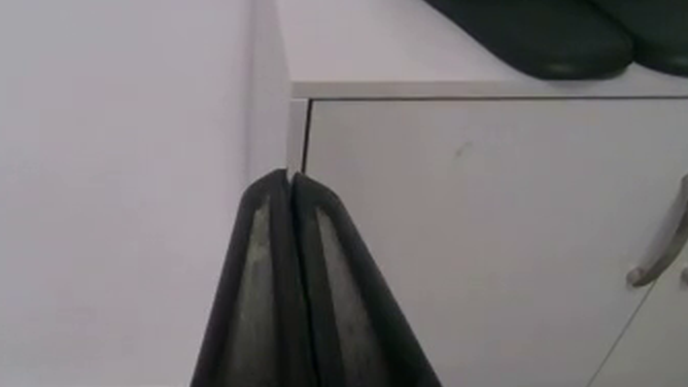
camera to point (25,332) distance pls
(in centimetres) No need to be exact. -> approx. 79cm
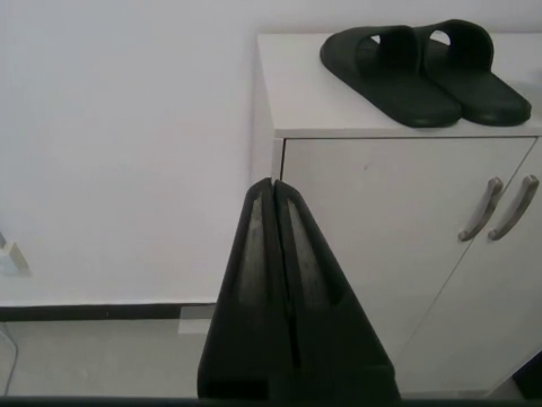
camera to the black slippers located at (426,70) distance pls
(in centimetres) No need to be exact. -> approx. 40cm
